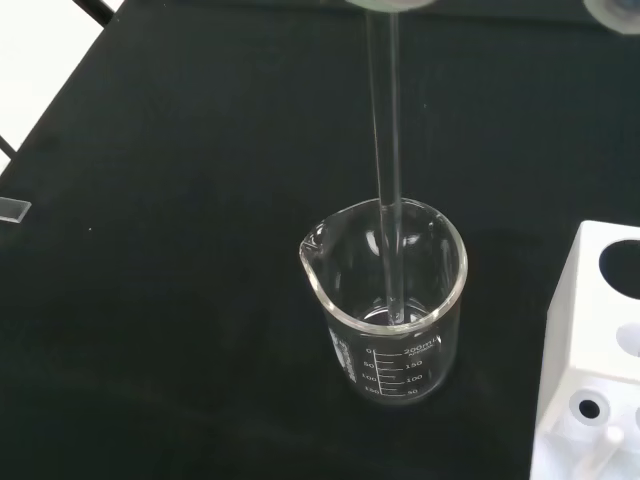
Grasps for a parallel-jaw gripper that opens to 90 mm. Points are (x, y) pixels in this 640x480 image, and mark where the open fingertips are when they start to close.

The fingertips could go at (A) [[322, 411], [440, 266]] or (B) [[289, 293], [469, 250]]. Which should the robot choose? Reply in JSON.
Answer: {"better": "B", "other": "finger_hits_object"}

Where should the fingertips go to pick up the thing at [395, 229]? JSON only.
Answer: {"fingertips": [[289, 300], [482, 284]]}

